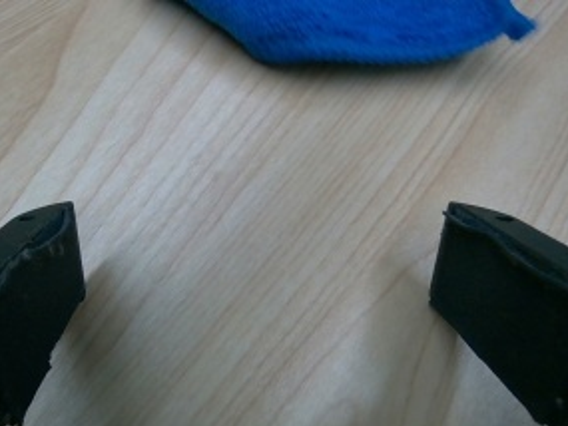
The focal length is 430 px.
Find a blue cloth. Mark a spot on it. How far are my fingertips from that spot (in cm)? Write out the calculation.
Where the fingertips would meet: pixel (265, 246), depth ≈ 11.2 cm
Blue cloth: pixel (381, 32), depth ≈ 12.6 cm
Ahead = object depth - fingertip depth = 12.6 - 11.2 = 1.4 cm
Right of the fingertips ≈ 3.5 cm
Down from the fingertips ≈ -6.2 cm
Distance = sqrt(ahead^2 + right^2 + down^2) = sqrt(1.4^2 + 3.5^2 + (-6.2)^2) = 7.3 cm
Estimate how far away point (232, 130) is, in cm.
11.9
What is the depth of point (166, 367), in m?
0.094
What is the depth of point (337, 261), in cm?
10.4
